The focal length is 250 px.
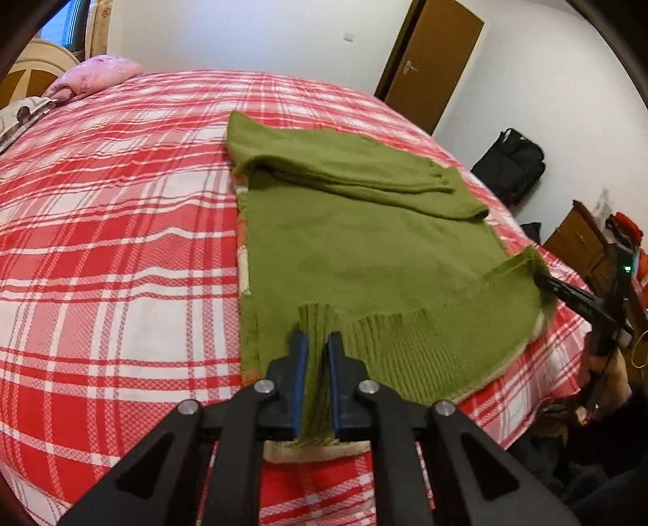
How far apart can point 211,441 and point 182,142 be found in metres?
0.374

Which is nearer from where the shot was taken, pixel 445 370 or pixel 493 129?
pixel 445 370

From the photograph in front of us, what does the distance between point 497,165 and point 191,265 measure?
2.280 m

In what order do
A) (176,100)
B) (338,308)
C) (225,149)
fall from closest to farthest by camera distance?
(338,308), (225,149), (176,100)

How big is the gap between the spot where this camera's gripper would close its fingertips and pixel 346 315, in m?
0.043

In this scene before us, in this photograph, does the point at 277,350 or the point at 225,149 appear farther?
the point at 225,149

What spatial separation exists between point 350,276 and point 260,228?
0.266ft

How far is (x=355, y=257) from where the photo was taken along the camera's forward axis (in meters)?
0.206

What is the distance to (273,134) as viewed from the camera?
30.9 centimetres

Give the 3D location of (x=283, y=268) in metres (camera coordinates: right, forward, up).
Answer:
(-0.024, 0.177, 0.005)

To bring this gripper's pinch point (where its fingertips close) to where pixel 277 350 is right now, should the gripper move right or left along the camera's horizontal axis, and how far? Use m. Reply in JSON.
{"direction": "left", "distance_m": 0.023}

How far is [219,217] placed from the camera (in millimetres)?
198

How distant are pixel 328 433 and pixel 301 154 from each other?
0.293 metres

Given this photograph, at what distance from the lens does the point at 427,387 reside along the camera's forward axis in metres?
0.148

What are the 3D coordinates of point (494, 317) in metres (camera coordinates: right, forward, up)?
(0.183, 0.205, -0.044)

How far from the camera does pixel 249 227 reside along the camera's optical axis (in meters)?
0.191

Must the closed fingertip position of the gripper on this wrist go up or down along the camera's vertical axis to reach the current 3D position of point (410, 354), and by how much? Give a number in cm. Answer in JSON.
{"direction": "down", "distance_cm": 2.2}

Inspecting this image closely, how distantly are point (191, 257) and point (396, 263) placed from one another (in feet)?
0.561

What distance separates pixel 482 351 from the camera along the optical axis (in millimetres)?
178

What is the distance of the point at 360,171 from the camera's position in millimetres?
299

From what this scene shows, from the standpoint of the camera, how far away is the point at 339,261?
19.8 cm

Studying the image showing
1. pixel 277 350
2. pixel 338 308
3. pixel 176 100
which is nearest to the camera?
pixel 277 350

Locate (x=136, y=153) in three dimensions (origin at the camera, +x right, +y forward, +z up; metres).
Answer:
(-0.256, 0.250, 0.173)

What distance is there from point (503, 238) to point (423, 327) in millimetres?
323

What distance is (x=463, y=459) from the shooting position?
0.043 m

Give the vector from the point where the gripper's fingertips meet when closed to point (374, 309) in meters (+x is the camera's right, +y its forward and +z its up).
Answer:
(0.042, 0.047, 0.010)

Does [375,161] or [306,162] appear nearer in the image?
[306,162]
